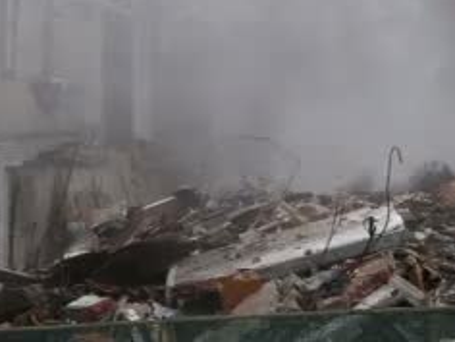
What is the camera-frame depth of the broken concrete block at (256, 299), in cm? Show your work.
Edges: (231, 315), (276, 282)
Physical size across the line of sight ≈ 41.5 cm
Apparent size = √((276 − 231)² + (315 − 282)²) = 56 px
Focal length ≈ 1570 px
Depth = focal length × physical size ÷ apparent size = 1570 × 41.5 ÷ 56 = 1163.5 cm
